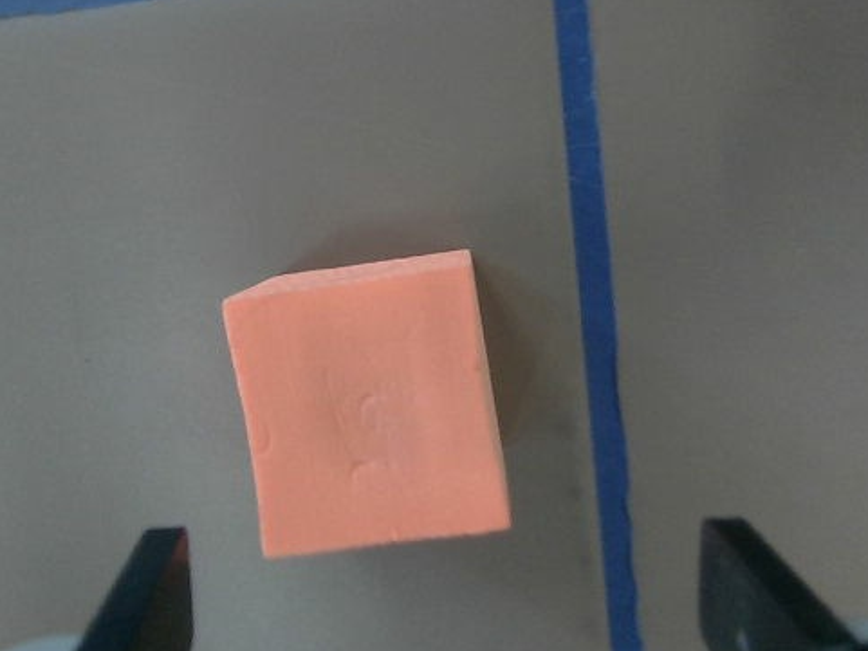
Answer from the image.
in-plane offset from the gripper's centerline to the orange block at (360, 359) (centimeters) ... left 1.6 / up 2.7
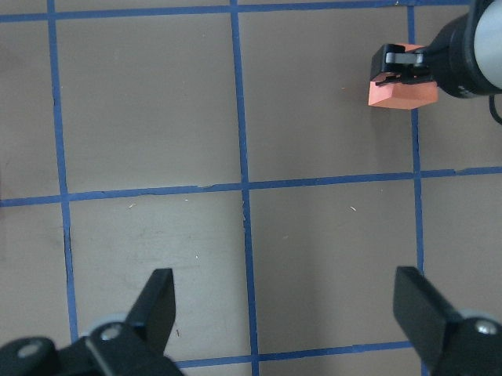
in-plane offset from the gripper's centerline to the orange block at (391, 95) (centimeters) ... right 13.8 / up 8.7
